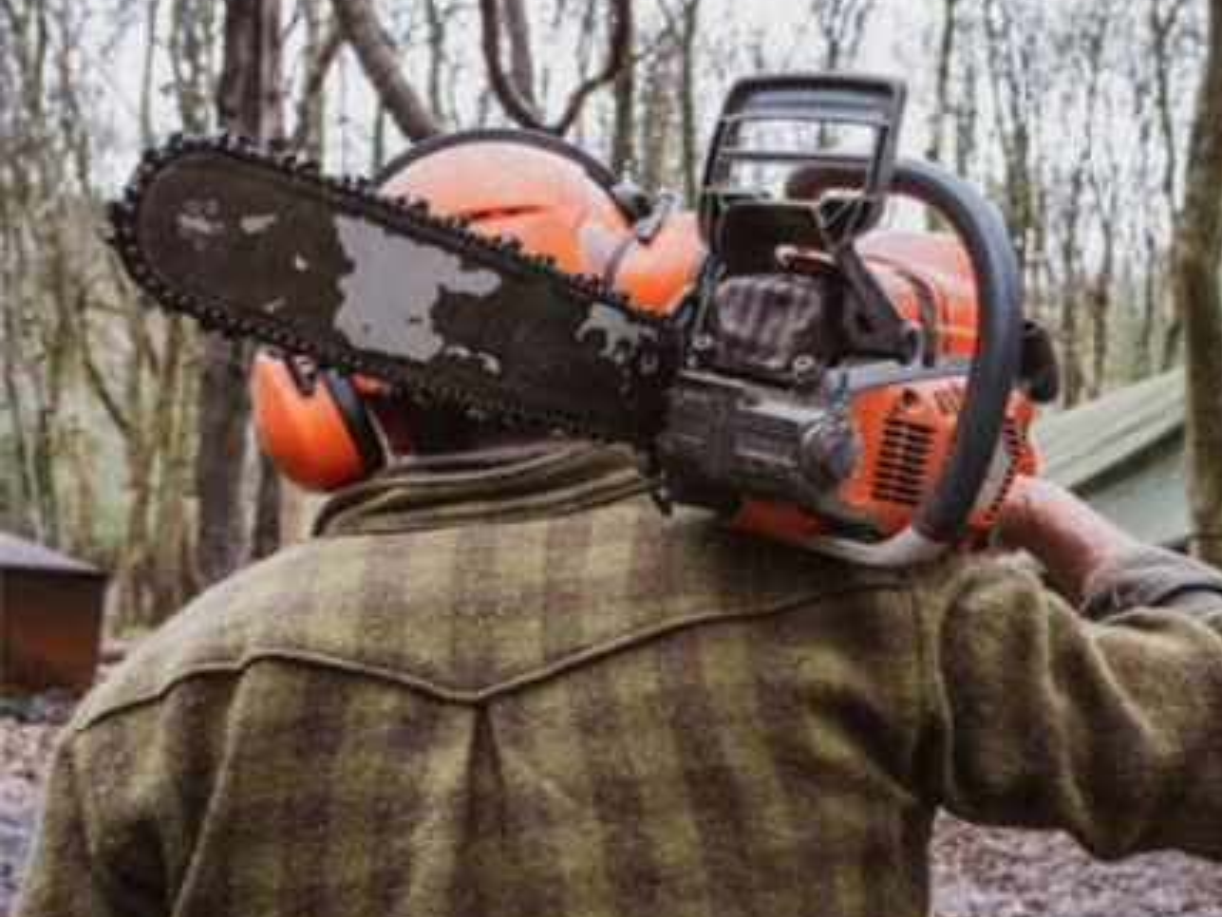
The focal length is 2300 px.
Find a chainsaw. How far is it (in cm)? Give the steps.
Position in the image: (690, 383)
Edge pixels: (109, 237), (1049, 383)
Apparent size = sqrt((1049 - 109)^2 + (383 - 237)^2) = 951 px
True size: about 53.4 cm
Distance from the camera = focal length * true size / apparent size = 2300 * 53.4 / 951 = 129.1 cm
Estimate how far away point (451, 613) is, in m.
1.250
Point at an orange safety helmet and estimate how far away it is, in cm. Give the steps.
Position in the image: (491, 203)
Edge pixels: (263, 448), (611, 175)
Apparent size = sqrt((611 - 263)^2 + (448 - 175)^2) = 442 px
True size: about 27.2 cm
Distance from the camera = focal length * true size / apparent size = 2300 * 27.2 / 442 = 141.5 cm
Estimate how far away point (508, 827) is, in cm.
122.1
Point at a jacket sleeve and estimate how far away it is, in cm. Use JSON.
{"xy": [1135, 710], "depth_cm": 131.8}
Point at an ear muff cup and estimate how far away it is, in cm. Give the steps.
Position in the image: (311, 425)
Edge pixels: (252, 363), (366, 477)
Apparent size = sqrt((366 - 252)^2 + (477 - 363)^2) = 161 px
True size: about 9.8 cm
Distance from the camera = focal length * true size / apparent size = 2300 * 9.8 / 161 = 140.0 cm
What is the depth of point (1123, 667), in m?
1.335
